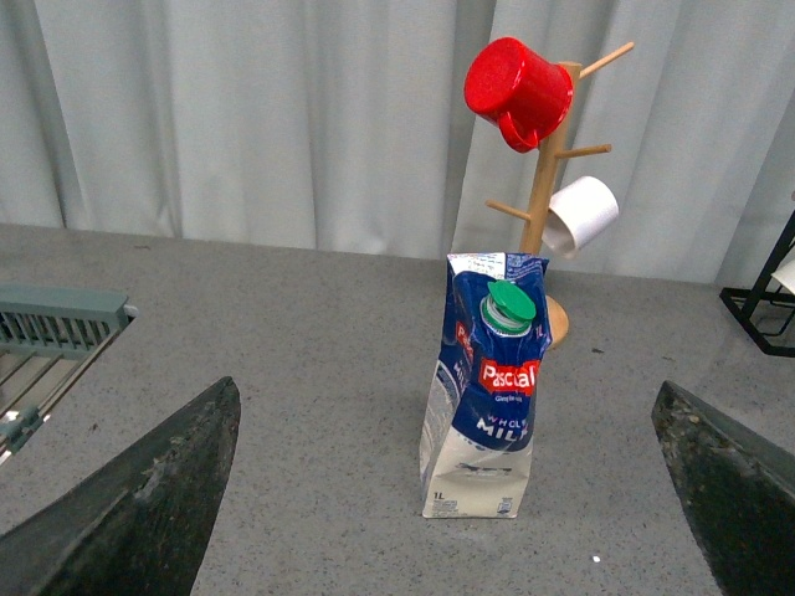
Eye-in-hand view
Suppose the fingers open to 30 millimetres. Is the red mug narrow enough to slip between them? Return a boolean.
false
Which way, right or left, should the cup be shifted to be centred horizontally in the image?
left
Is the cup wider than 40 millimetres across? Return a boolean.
true
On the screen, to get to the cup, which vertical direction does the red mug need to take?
down
